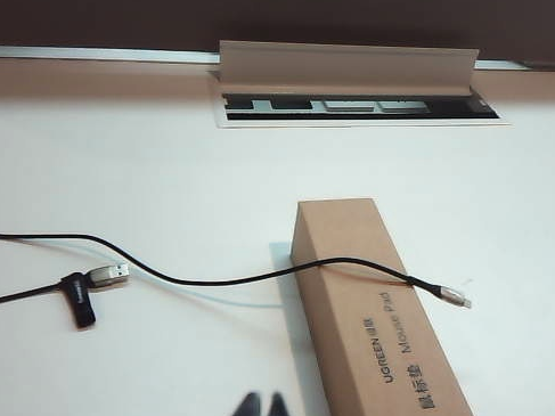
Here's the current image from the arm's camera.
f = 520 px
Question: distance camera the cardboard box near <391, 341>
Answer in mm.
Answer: about 328 mm

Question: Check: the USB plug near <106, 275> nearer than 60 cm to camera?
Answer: yes

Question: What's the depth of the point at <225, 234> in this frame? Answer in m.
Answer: about 0.478 m

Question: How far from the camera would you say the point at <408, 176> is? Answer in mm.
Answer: about 577 mm

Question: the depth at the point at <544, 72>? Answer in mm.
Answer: about 829 mm

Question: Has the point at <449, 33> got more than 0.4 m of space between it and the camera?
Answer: yes

